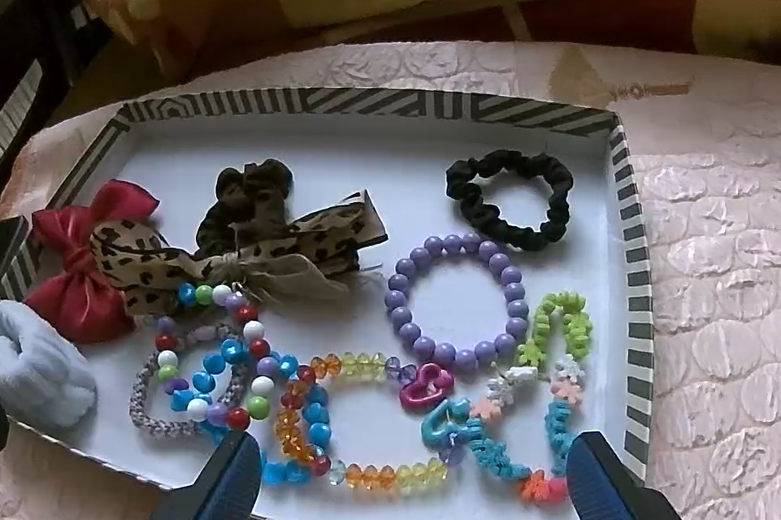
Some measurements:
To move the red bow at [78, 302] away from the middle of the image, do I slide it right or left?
left

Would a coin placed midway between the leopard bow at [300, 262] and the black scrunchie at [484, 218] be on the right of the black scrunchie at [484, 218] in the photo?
no

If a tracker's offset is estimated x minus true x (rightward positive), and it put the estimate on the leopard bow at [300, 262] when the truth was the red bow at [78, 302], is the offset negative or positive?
positive

